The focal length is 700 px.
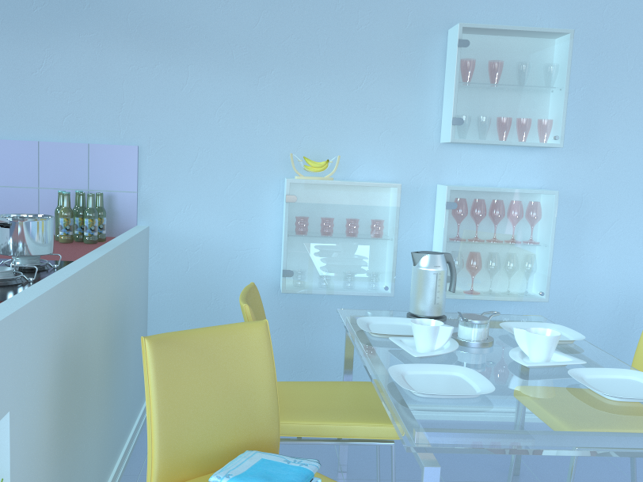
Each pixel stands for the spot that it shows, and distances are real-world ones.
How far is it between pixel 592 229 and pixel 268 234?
137cm

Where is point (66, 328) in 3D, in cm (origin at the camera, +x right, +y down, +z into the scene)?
(-60, 20, 163)

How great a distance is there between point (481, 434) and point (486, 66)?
175 cm

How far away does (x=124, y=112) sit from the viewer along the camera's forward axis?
110 inches

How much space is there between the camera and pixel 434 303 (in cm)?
230

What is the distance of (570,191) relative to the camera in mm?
2984

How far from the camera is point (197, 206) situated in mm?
2856

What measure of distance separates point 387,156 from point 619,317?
1.23 meters

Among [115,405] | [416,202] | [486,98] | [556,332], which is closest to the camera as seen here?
[556,332]

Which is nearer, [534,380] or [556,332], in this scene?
[534,380]

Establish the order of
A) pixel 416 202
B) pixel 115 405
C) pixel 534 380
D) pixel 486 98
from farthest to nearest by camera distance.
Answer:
1. pixel 416 202
2. pixel 486 98
3. pixel 115 405
4. pixel 534 380

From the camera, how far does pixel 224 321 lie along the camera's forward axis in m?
2.92

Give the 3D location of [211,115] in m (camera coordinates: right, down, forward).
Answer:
(-0.44, -0.50, 2.82)

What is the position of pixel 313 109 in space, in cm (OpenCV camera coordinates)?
(-3, -53, 285)

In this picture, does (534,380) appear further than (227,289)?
No

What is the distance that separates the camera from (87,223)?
257cm

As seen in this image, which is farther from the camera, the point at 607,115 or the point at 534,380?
the point at 607,115

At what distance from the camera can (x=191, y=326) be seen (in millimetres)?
2912

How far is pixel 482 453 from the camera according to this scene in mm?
1299

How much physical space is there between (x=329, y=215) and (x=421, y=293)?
60 cm

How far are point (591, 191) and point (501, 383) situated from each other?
157 centimetres

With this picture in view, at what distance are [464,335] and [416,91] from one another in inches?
48.0

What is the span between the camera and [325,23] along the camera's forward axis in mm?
2814
